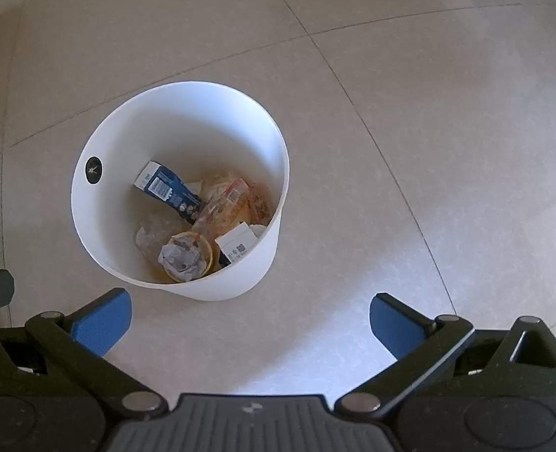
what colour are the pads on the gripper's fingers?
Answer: the pads are blue.
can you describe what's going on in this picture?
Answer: a white round bin with some rubbish in it, including a small blue box and crumpled wrappers, sits on a tiled floor. a dark gripper with two blue-padded fingers is open at the bottom of the view.
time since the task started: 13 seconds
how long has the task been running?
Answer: 13 seconds
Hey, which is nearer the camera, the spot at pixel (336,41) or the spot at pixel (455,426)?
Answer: spot at pixel (455,426)
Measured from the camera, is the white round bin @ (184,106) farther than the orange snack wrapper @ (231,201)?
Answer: No.
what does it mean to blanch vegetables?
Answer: boil them briefly, then cool them in ice water
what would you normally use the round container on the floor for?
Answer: it's normally used for throwing away rubbish.
